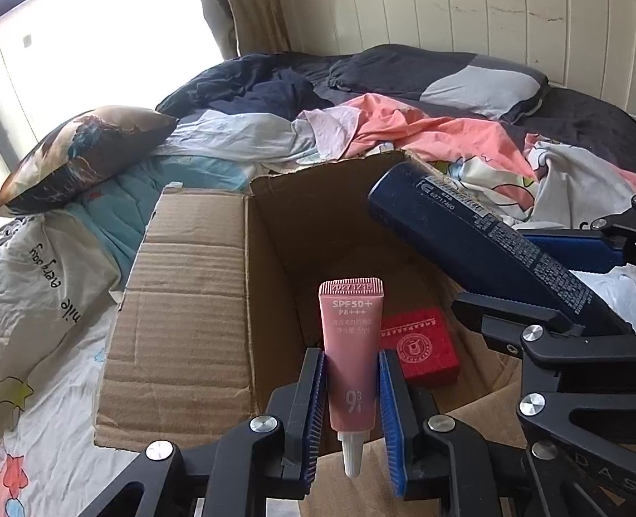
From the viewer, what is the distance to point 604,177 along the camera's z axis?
33.3 cm

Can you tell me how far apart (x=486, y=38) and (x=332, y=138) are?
0.703 metres

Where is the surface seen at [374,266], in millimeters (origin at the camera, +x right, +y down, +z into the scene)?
(66, 9, 396)

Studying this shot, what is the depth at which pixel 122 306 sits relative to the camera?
17.6 cm

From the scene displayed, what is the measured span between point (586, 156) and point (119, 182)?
78.0 cm

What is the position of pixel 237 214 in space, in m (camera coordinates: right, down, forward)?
(-0.066, -0.036, 0.276)

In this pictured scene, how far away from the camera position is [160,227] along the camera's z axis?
0.240m

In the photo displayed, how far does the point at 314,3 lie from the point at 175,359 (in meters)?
1.517

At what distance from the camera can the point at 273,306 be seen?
10.45 inches

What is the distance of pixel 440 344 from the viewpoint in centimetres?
28.3

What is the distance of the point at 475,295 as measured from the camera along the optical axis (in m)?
0.124

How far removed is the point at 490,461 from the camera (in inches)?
2.31

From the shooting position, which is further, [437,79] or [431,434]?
[437,79]

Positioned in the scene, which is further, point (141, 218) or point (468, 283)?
point (141, 218)

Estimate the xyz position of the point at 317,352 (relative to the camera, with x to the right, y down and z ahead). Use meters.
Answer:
(-0.001, 0.032, 0.114)

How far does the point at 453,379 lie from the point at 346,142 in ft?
1.621

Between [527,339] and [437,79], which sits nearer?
[527,339]

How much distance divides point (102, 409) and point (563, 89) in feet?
3.761

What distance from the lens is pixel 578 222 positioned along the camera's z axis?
36.1cm

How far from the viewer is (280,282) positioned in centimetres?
33.0

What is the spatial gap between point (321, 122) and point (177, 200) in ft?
1.553

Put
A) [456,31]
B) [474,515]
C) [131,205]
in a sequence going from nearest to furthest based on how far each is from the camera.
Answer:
1. [474,515]
2. [131,205]
3. [456,31]

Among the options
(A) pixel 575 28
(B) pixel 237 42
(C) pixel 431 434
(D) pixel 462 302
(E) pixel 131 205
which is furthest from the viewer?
(B) pixel 237 42
